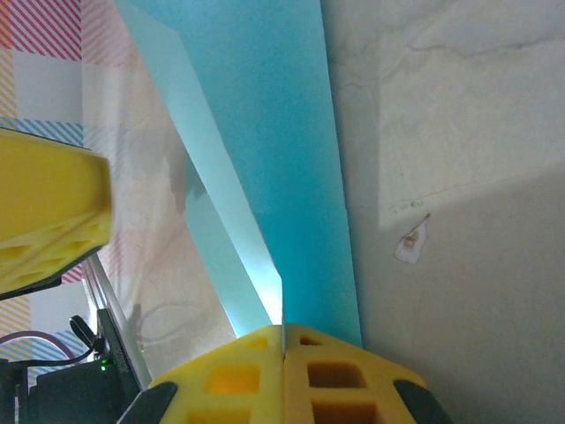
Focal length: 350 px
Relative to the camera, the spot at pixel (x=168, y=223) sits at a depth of 20 centimetres.
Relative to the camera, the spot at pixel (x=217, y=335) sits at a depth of 15 centimetres.
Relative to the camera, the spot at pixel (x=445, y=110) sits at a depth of 6 centimetres.
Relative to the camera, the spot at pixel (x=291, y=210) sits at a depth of 8 centimetres.
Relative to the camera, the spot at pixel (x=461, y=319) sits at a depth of 6 centimetres.
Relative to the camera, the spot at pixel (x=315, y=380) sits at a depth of 7 centimetres.
